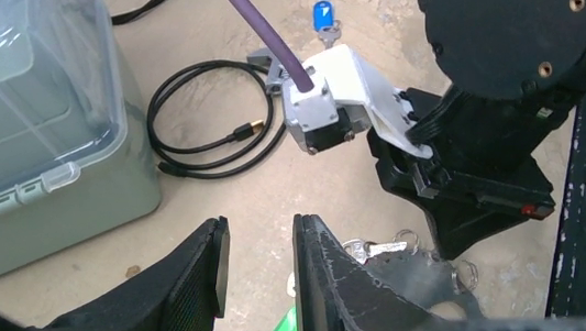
Question: Identify whichever of the point at (139,321) and the point at (203,153) lies farther from the camera.
Answer: point at (203,153)

Question: Which of the point at (183,23) and the point at (515,285) is at the greater distance from the camera?
Answer: point at (183,23)

Question: Depth to the point at (551,287), please. Answer in inches. Round it. Digits only.
Answer: 13

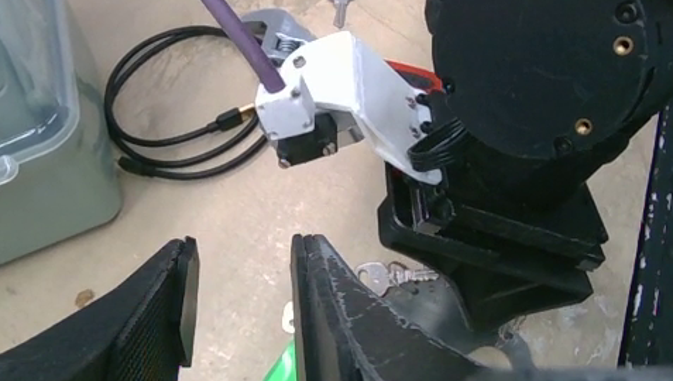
Question: Identify whichever of the point at (186,326) and the point at (257,144) lies farther from the camera.
Answer: point at (257,144)

Question: Which of the point at (374,129) and the point at (447,69) is at the greater distance from the camera?
Answer: point at (374,129)

Question: Depth to the point at (319,74), please. Answer in inches. Round it. Digits only.
Answer: 10

